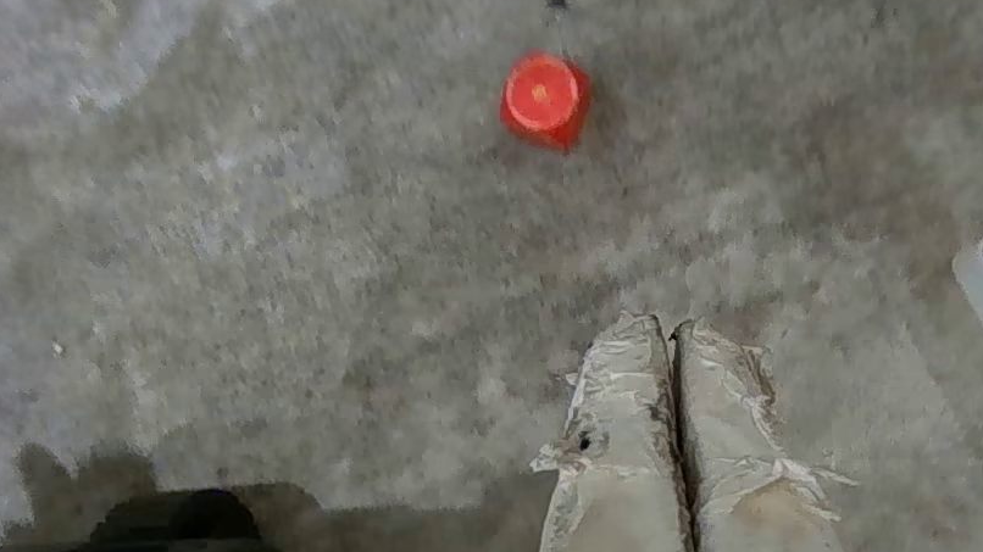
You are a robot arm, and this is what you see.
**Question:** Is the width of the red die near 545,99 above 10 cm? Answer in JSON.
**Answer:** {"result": false}

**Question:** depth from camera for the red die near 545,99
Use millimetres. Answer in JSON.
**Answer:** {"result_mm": 513}

